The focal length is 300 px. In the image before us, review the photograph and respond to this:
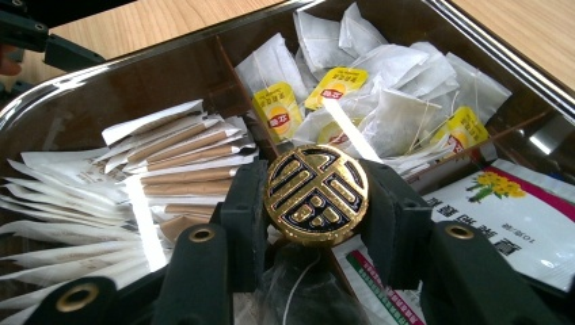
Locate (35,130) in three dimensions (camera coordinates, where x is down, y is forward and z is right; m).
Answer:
(-0.017, 0.154, -0.132)

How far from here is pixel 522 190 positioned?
0.435ft

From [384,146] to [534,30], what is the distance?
210 millimetres

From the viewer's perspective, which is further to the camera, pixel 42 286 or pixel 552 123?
pixel 552 123

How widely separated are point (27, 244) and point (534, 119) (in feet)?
0.743

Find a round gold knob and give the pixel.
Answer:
[316,195]

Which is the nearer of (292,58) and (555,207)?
(555,207)

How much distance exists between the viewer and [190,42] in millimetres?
167

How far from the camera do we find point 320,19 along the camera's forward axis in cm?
18.5

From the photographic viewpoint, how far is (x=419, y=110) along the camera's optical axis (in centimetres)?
14.4

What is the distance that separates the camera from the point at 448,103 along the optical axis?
0.500 ft

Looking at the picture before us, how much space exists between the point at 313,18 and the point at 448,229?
15.9 centimetres

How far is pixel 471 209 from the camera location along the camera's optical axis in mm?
131

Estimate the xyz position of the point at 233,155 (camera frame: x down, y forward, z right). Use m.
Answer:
(-0.004, 0.149, -0.027)

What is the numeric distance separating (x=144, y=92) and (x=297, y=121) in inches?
3.68

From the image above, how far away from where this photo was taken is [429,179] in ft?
0.445

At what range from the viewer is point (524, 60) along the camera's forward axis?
0.458 feet

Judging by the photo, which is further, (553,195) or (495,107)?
(495,107)
